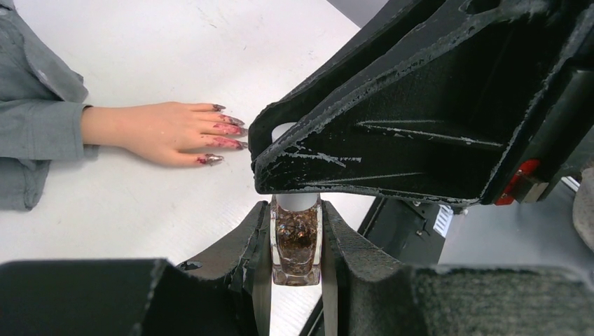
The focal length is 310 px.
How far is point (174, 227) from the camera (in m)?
0.381
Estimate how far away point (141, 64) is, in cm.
46.0
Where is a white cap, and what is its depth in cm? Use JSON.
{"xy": [293, 202], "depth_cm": 11.5}
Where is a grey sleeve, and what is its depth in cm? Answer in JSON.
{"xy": [40, 122], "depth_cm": 31.9}
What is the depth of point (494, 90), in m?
0.096
